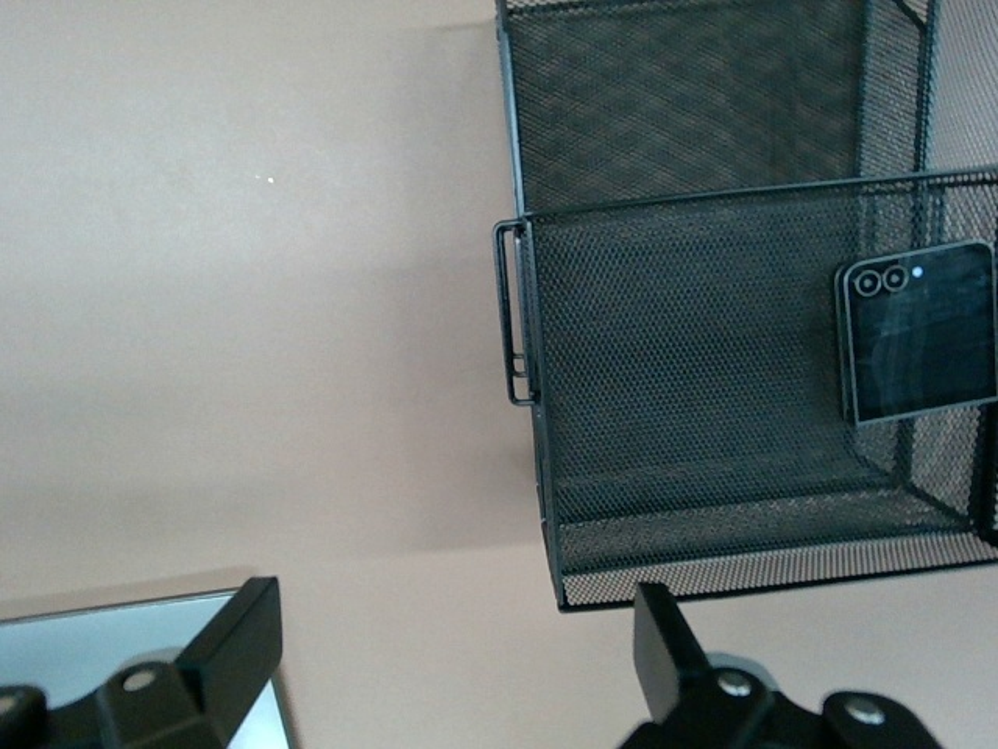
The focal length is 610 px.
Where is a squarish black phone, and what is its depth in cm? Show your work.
Location: (919, 331)
Opposite edges: (912, 251), (926, 412)
Span in pixels = √((926 − 912)² + (412 − 251)²) = 162 px
True span ≈ 8.1 cm
Distance = focal length × true span ÷ span in pixels = 610 × 8.1 ÷ 162 = 30.5 cm
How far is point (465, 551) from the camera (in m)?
0.463
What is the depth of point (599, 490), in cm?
44.0
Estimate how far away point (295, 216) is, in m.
0.407
